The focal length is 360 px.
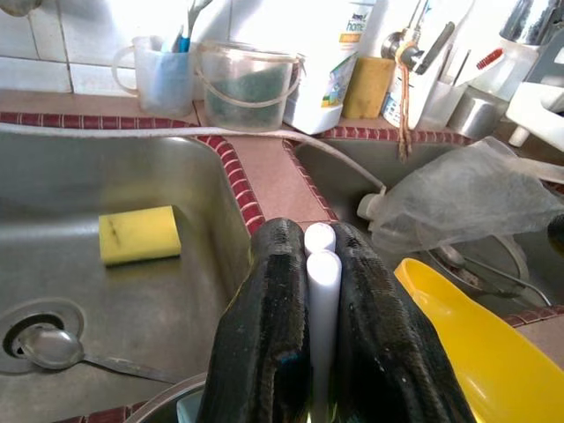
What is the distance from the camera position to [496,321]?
194 mm

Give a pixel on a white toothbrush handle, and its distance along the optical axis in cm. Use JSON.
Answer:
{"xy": [323, 292], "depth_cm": 7.2}

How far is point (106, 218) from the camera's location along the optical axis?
1.446 feet

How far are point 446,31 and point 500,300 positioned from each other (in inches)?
14.52

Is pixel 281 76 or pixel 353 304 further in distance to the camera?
pixel 281 76

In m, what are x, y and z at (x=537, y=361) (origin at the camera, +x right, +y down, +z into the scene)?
(0.130, 0.078, 0.180)

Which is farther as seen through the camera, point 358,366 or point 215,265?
point 215,265

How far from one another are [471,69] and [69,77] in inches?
23.29

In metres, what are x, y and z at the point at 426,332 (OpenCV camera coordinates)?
(0.025, 0.022, 0.062)

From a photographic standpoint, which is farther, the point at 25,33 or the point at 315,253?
the point at 25,33

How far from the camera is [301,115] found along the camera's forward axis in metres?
0.463

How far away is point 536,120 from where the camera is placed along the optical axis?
0.552 m

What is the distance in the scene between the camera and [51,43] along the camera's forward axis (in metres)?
0.399

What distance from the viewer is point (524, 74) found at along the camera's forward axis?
58.2 centimetres

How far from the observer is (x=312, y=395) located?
71 millimetres

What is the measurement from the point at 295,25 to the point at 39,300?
434 millimetres

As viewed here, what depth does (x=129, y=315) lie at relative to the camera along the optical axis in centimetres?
38.8

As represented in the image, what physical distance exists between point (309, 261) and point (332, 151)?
426mm
